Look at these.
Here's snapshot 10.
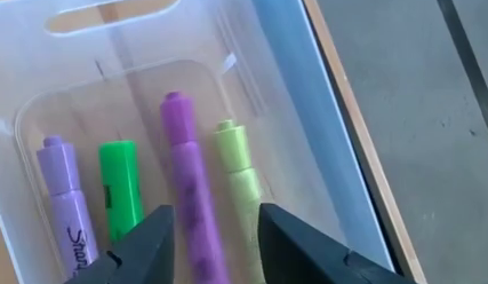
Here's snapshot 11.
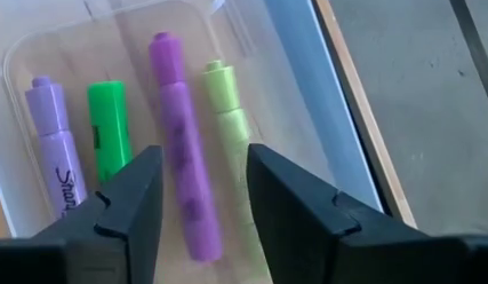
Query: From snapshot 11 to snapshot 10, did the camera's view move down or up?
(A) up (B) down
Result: (A) up
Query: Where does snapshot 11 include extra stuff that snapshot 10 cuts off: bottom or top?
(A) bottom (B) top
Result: (A) bottom
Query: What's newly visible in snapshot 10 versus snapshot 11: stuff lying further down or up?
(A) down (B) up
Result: (B) up
